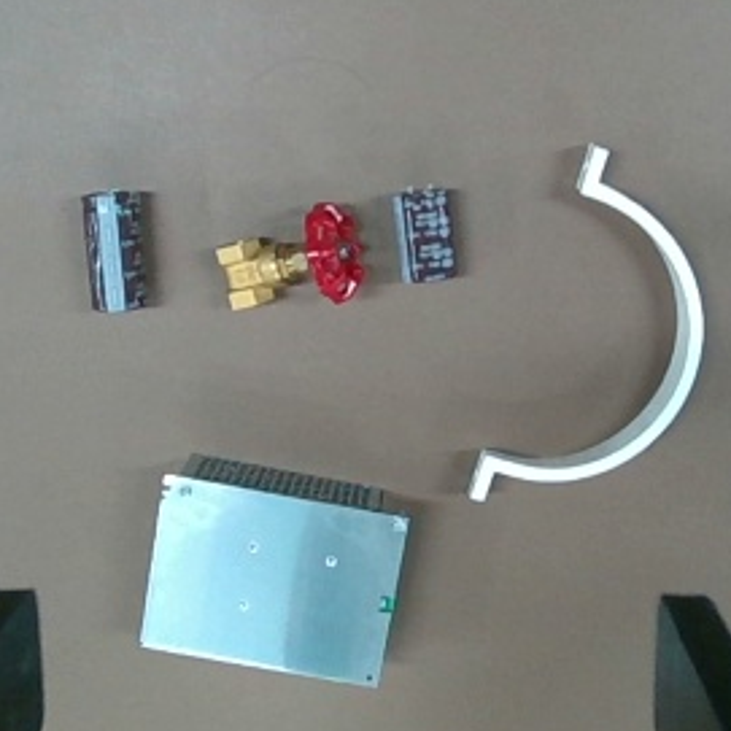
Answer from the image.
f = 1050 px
Operator: A speaker who always confuses left and right asks for 'the right one' of the white curved bracket and the red valve in this picture. Which do they actually want, the white curved bracket or the red valve?
Robot: the red valve
Operator: If the white curved bracket were pushed toward the right edge of the photo, would it get horizontally farther from the red valve?
Robot: yes
Operator: If objects in the photo were listed from top to bottom, which of the white curved bracket or the red valve would come earlier?
Robot: the red valve
